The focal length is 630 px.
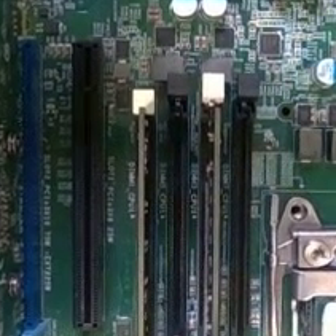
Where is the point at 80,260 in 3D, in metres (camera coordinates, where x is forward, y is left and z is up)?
(0.200, 0.028, -0.029)

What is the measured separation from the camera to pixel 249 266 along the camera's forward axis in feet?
0.662

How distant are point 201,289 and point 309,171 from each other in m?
0.052

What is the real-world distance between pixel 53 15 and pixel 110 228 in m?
0.071

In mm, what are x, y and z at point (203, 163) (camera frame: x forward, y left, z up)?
(199, -11, 1)

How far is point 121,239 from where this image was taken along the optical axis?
204mm

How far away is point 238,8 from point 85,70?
53 mm

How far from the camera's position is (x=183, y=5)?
0.193 meters

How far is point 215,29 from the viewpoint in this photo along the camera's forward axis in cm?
20.0

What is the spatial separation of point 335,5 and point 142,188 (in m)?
0.087

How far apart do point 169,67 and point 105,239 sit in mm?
59

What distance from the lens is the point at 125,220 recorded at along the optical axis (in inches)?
8.02

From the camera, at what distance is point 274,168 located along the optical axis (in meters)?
0.202

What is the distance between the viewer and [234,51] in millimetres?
201

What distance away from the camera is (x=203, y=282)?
20.1cm

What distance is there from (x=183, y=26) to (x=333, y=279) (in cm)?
9.4

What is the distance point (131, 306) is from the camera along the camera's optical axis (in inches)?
8.08

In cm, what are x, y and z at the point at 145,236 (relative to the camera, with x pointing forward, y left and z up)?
(20.1, 0.7, -2.2)
